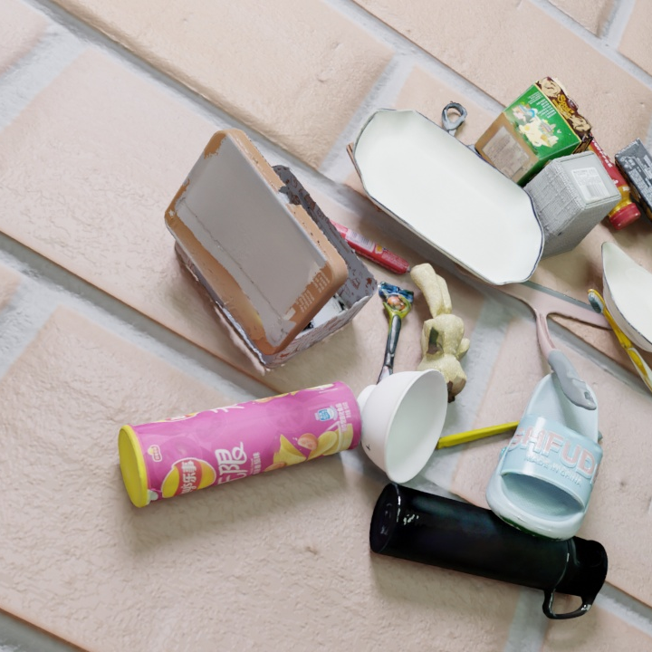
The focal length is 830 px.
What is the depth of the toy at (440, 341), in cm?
92.0
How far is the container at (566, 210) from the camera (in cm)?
106.3
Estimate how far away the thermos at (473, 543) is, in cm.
82.7
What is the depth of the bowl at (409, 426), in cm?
83.8
